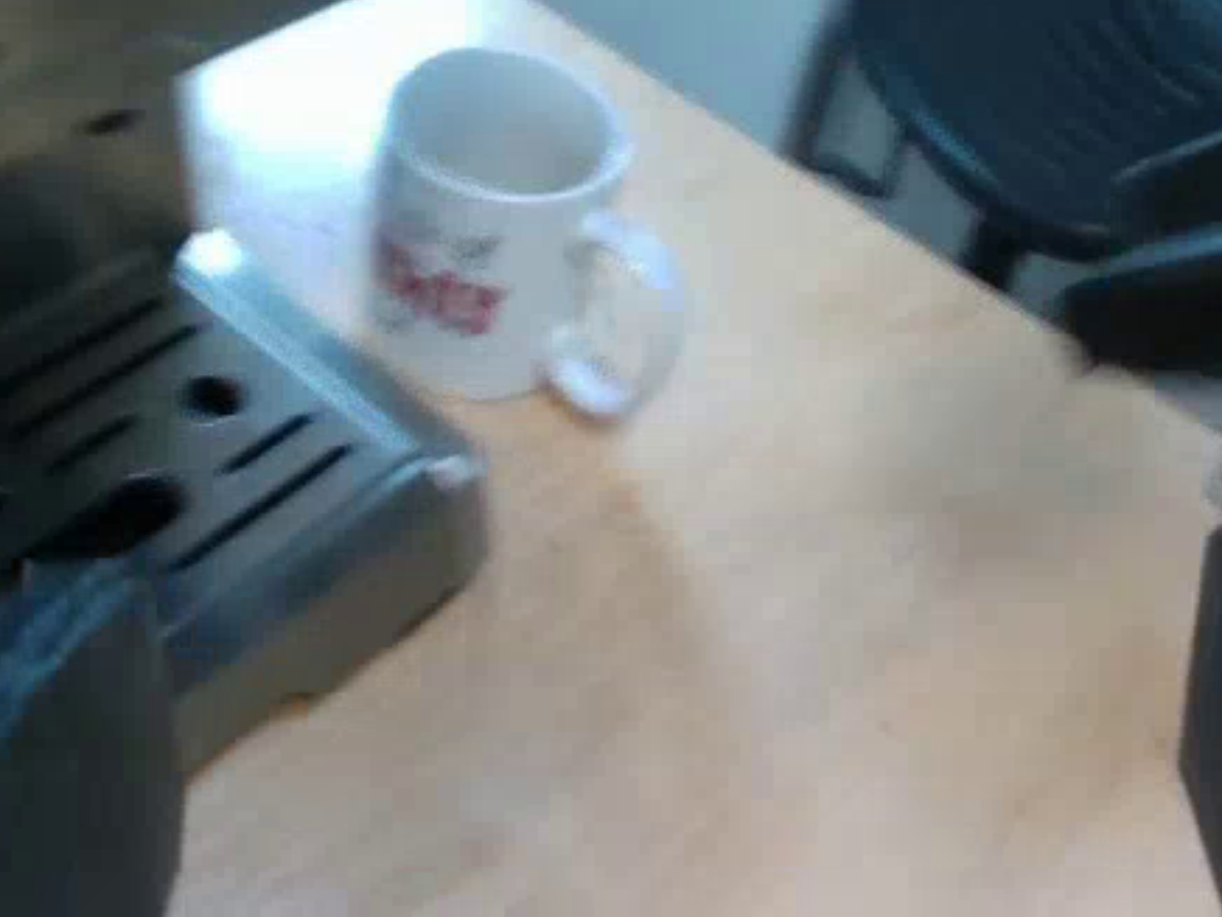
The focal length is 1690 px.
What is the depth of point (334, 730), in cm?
47.9
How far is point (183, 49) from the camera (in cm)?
31.2
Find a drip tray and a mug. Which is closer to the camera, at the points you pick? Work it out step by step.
Drip tray: at (163, 419), depth ≈ 47.3 cm
Mug: at (508, 158), depth ≈ 59.5 cm
Depths: 47.3 < 59.5
Closer to the camera: drip tray
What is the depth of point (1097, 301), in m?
0.372
